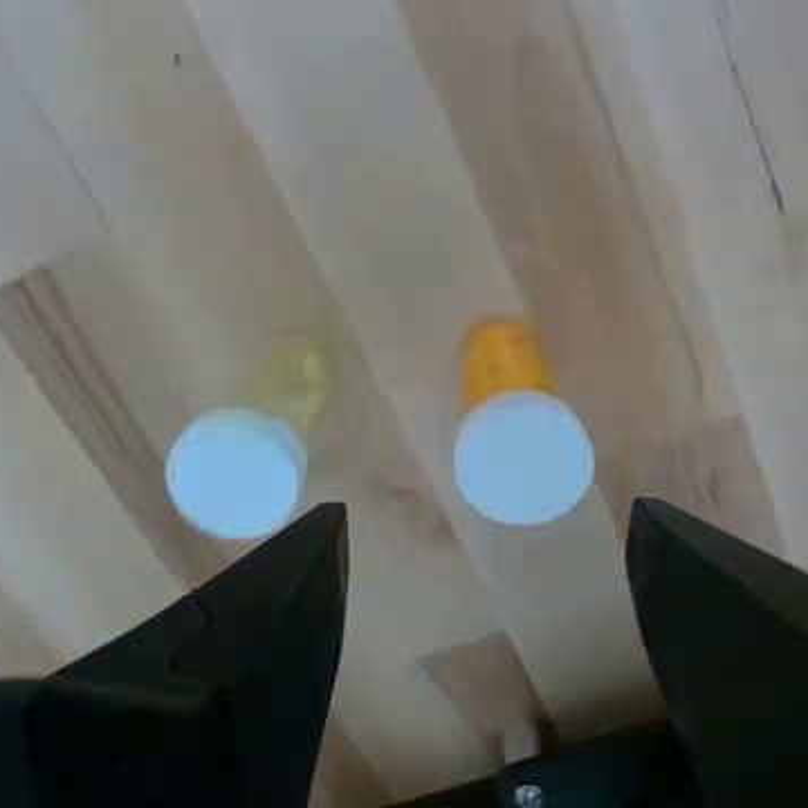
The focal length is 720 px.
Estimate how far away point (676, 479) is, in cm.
20.5
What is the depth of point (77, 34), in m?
0.17
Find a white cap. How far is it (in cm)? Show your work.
Position in the image: (521, 441)
Endpoints: (454, 457), (593, 457)
Apparent size = 593 - 454 = 139 px
Actual size ~ 2.6 cm
Distance = focal length * actual size / apparent size = 720 * 2.6 / 139 = 13.5 cm
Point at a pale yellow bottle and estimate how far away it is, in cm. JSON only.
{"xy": [239, 456], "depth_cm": 13.7}
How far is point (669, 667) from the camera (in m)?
0.09
